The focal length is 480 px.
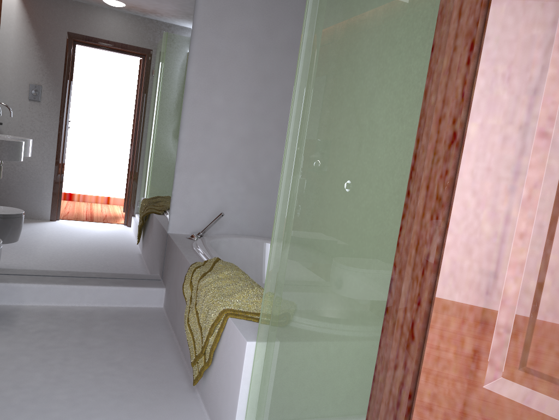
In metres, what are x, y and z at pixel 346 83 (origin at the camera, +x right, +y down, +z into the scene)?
(0.18, -0.33, 1.27)

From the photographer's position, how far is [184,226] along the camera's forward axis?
3.27 metres

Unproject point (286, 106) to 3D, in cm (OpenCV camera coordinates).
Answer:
(5, -73, 340)

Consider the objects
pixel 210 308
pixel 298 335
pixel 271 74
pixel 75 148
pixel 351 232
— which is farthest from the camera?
pixel 271 74

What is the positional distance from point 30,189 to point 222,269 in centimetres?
141

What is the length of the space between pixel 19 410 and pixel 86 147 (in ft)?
5.32

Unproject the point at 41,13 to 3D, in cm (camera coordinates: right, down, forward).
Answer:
(-136, -112, 275)

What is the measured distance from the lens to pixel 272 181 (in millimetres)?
3451

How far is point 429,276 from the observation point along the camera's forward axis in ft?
2.33

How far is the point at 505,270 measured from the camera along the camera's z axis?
0.61m

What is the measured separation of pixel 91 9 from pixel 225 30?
0.82 metres

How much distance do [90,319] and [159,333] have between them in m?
0.42

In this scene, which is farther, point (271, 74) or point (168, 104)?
point (271, 74)

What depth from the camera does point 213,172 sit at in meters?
3.29

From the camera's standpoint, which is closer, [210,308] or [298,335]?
[298,335]

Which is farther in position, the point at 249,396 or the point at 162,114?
the point at 162,114

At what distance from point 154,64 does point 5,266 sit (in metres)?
1.51

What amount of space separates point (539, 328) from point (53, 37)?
9.73 ft

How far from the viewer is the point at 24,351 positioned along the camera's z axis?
7.41 feet

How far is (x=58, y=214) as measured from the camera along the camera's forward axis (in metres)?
2.96

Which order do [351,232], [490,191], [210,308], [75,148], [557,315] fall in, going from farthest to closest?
[75,148] > [210,308] > [351,232] > [490,191] > [557,315]

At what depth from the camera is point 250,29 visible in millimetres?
3219

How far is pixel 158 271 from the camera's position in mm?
3236
